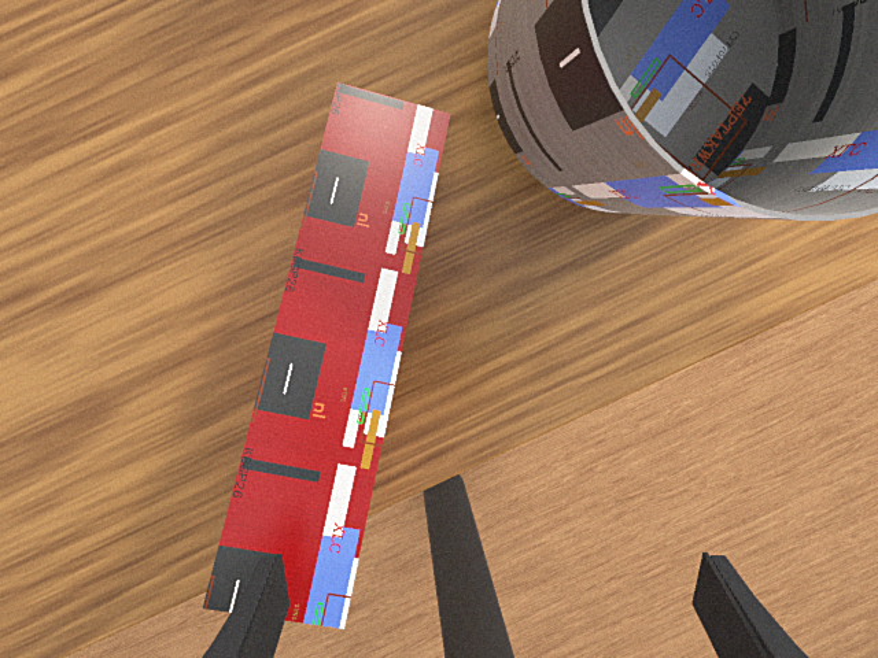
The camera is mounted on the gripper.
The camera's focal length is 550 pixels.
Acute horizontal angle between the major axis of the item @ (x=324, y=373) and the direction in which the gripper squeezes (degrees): 75
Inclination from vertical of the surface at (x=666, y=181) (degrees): 1
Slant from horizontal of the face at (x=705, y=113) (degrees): 0
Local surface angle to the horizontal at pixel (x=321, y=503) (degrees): 22
